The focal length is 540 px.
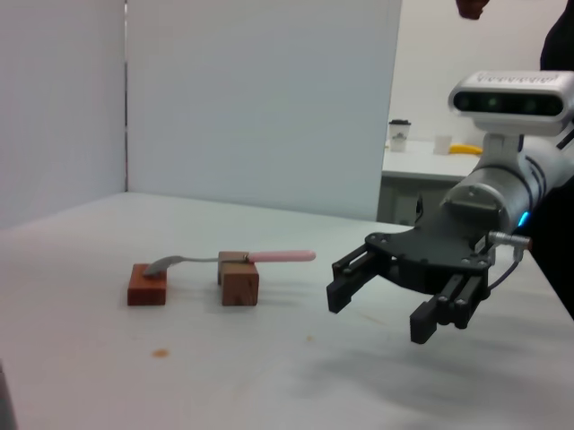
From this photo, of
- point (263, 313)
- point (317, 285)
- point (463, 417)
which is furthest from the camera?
point (317, 285)

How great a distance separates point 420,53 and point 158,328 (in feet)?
6.24

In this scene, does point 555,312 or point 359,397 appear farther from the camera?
point 555,312

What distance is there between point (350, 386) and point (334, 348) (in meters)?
0.05

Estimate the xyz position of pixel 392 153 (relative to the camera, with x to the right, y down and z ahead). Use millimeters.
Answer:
(387, -222, 1903)

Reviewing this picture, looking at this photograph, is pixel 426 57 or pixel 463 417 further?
pixel 426 57

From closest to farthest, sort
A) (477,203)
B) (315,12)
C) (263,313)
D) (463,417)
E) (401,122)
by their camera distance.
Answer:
1. (463,417)
2. (477,203)
3. (263,313)
4. (315,12)
5. (401,122)

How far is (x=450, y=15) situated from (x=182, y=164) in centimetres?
153.6

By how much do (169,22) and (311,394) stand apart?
632 mm

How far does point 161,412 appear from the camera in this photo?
0.31 meters

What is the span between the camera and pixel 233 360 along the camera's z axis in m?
0.38

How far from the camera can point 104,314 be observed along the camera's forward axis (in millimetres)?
433

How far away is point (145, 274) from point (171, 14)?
0.48 m

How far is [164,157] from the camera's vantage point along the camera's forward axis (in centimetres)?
85.4

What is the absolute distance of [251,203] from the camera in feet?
2.75

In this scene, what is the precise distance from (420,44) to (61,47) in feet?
5.40

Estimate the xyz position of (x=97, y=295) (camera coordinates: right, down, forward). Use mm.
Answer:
(-157, 67, 470)

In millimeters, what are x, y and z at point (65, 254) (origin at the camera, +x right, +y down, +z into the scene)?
(-223, 39, 567)

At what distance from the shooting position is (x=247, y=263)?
47.9 centimetres

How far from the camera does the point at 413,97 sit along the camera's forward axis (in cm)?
211.8

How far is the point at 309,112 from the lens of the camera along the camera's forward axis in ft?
2.58

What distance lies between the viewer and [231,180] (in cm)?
83.8
